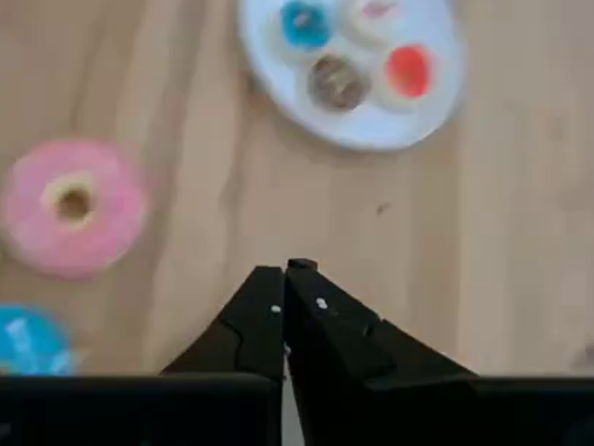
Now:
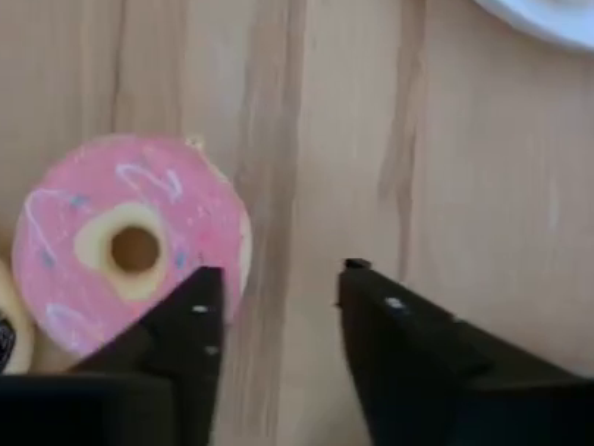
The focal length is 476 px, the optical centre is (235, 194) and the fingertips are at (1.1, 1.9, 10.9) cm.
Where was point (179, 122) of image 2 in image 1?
[111, 142]
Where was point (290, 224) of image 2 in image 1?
[170, 205]
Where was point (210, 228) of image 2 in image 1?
[125, 193]
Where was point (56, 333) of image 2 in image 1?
[21, 242]
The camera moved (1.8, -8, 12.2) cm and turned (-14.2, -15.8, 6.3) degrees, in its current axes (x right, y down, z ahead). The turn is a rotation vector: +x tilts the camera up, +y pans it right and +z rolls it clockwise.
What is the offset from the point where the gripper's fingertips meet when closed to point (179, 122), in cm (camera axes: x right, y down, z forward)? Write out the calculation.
Same point in image 1: (111, 142)
Lens distortion: small
Without the rotation = (111, 142) rotated by (14.2, 15.8, -6.3) degrees = (231, 28)
Shift in y = 28 − 122 = -94 px
Pixels from centre = 28 − 194 = -166 px
Depth = (focal length × move down − pixels from centre × move ahead) ÷ shift = (476 × (-8) − (-166) × 12.2) ÷ (-94) = (-3808 − (-2025.2)) ÷ (-94) = -1782.8 ÷ (-94) = 19.0 cm
Right of the camera = (x − centre x) × depth ÷ focal length = (179 − 235) × 19.0 ÷ 476 = -2.2 cm
Down from the camera = (y − centre y) × depth ÷ focal length = (122 − 194) × 19.0 ÷ 476 = -2.9 cm
Offset = (right, down, depth) − fingertips = (-2.2, -2.9, 19.0) − (1.1, 1.9, 10.9) = (-3.3, -4.8, 8.1) cm
Would closing now pinch that exact spot? no
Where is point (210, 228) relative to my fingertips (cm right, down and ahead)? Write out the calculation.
Same point in image 1: (125, 193)
Lens distortion: small
Without the rotation = (125, 193) rotated by (14.2, 15.8, -6.3) degrees = (251, 79)
Shift in y = 79 − 228 = -149 px
Pixels from centre = 79 − 194 = -115 px
Depth = (focal length × move down − pixels from centre × move ahead) ÷ shift = (476 × (-8) − (-115) × 12.2) ÷ (-149) = (-3808 − (-1403)) ÷ (-149) = -2405 ÷ (-149) = 16.1 cm
Right of the camera = (x − centre x) × depth ÷ focal length = (210 − 235) × 16.1 ÷ 476 = -0.8 cm
Down from the camera = (y − centre y) × depth ÷ focal length = (228 − 194) × 16.1 ÷ 476 = 1.2 cm
Offset = (right, down, depth) − fingertips = (-0.8, 1.2, 16.1) − (1.1, 1.9, 10.9) = (-1.9, -0.7, 5.2) cm
Would closing now pinch that exact spot? no
